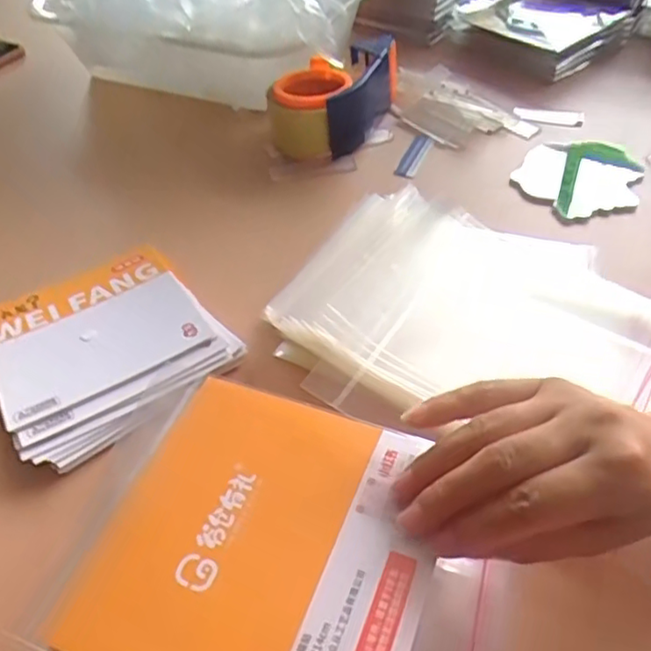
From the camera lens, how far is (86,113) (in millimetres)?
690

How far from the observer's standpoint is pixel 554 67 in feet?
2.192

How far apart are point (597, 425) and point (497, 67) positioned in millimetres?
538

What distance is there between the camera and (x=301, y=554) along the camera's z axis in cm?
25.7

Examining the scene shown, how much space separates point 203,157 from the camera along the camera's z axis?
57.3cm

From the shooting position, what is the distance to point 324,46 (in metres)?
0.573

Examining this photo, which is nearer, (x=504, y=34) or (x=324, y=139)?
(x=324, y=139)

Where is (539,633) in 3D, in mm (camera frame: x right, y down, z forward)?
(97, 140, 284)

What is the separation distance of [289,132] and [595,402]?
0.404 metres

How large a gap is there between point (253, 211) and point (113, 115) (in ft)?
0.664

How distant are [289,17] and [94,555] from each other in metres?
0.489

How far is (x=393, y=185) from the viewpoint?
1.852 feet

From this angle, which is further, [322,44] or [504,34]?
[504,34]

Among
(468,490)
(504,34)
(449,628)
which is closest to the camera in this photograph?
(468,490)

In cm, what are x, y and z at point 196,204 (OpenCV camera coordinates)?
(-12.4, -11.7, 60.4)

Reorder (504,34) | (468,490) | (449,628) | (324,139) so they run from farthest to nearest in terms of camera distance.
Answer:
(504,34) > (324,139) > (449,628) > (468,490)

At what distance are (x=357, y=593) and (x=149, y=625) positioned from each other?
8.0 centimetres

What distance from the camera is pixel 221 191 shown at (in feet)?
1.922

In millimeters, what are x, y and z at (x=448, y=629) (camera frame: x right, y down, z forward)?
(54, 132, 271)

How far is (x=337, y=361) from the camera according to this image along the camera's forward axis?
38.5cm

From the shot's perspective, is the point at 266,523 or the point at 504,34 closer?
the point at 266,523

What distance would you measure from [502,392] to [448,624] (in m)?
0.104

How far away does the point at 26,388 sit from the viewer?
0.395 metres
